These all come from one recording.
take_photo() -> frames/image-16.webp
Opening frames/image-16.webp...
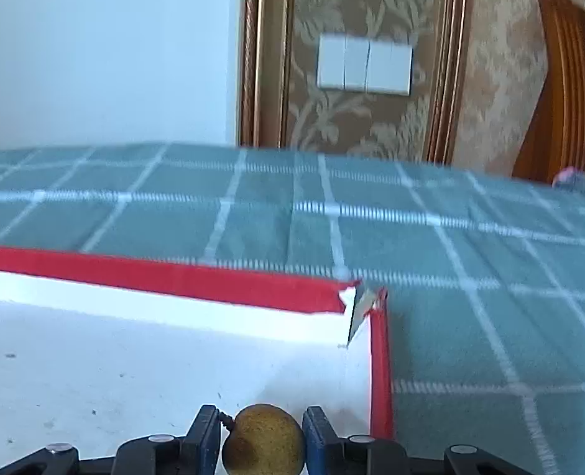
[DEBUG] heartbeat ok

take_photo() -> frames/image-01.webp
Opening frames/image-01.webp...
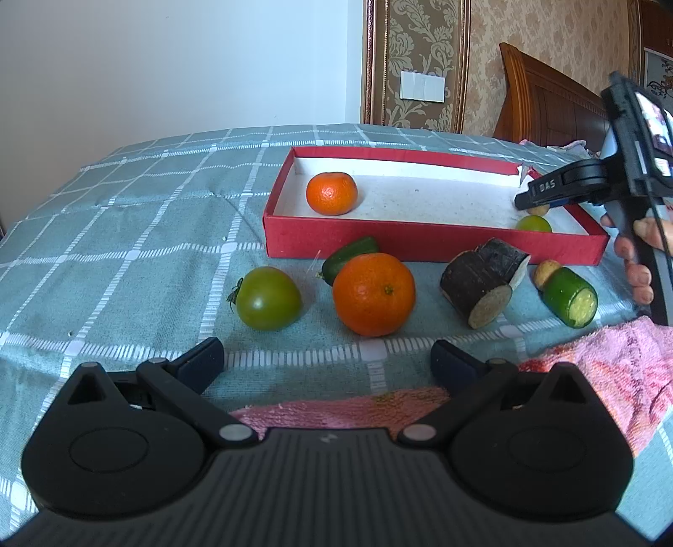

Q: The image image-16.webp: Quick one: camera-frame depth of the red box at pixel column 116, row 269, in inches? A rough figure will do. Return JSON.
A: {"answer_in": 9}
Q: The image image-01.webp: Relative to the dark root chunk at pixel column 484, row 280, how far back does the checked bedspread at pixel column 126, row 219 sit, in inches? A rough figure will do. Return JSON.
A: {"answer_in": 5}
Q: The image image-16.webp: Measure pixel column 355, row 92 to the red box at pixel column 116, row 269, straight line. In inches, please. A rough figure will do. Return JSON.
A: {"answer_in": 25}
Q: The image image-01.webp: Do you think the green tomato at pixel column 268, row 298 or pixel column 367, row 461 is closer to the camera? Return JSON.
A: {"answer": "pixel column 367, row 461"}
